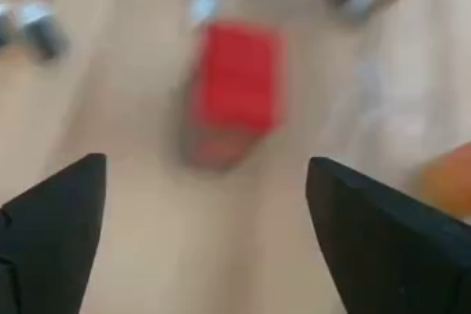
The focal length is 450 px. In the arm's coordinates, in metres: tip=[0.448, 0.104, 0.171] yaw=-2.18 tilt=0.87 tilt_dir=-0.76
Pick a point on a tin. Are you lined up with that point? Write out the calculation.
Tin: at (237, 92)
Where the gripper would land, going straight down: (140, 268)
Offset right in the picture ≈ 0.040 m
Offset up in the picture ≈ 0.079 m
Picture right, in the arm's axes = (cos(yaw), sin(yaw)) = (cos(-2.18), sin(-2.18)) = (-0.572, -0.820)
Picture up, in the arm's axes = (-sin(yaw), cos(yaw)) = (0.820, -0.572)
Move = offset right × picture right + offset up × picture up = 0.040 × (-0.572, -0.820) + 0.079 × (0.820, -0.572) = (0.042, -0.078) m
New position = tip + move = (0.448, 0.104) + (0.042, -0.078) = (0.490, 0.026) m
Length of the move = √(0.042² + (-0.078)²) = 0.089 m
Lined up (within 0.02 m)? 0.089 ≥ 0.02, so no
